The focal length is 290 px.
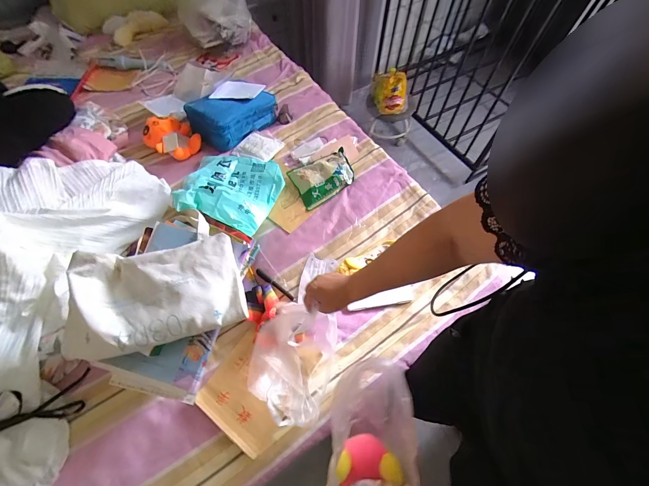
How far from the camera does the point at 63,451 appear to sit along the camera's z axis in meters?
0.59

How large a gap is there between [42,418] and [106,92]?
3.957ft

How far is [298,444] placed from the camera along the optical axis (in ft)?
1.99

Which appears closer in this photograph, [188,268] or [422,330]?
[188,268]

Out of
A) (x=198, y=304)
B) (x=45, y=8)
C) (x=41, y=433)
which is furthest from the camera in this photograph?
(x=45, y=8)

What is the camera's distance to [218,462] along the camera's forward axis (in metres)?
0.60

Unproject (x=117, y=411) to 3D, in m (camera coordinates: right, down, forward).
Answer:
(-0.450, 0.367, 0.625)

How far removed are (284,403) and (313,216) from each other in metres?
0.50

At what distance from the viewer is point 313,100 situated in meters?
1.15

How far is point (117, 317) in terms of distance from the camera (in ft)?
1.73

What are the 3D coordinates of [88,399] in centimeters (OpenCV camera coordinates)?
(-52.8, 34.9, 64.3)

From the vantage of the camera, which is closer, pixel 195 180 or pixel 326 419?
pixel 326 419

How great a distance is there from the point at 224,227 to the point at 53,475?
607 mm

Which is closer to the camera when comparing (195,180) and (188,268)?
(188,268)

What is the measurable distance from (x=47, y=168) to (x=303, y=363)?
2.848 feet

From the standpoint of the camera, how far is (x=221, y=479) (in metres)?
0.59

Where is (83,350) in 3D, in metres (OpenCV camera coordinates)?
(-0.431, 0.193, 0.516)

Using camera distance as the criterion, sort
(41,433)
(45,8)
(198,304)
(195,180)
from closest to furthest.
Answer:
(198,304) → (41,433) → (195,180) → (45,8)

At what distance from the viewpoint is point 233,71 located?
137.3 centimetres

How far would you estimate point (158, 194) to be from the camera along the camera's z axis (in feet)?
2.88

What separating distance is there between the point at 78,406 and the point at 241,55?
1458mm

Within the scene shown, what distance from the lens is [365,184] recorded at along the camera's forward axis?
94.2 centimetres

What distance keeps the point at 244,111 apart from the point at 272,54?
0.60m
